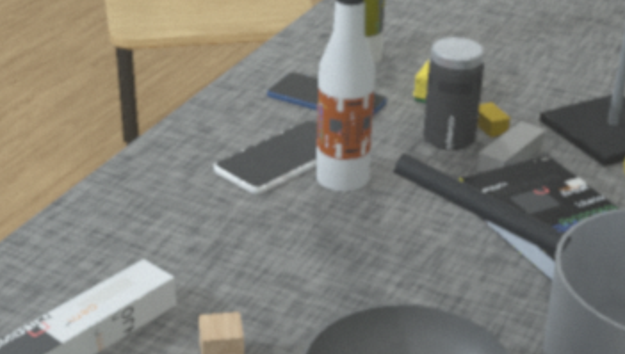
pixel x=408, y=262 camera distance - 1147 mm
measured depth of the cube seen at x=221, y=342 - 983 mm
distance from camera to the block seen at x=492, y=120 - 1366 mm
measured depth of pixel x=241, y=239 - 1177 mm
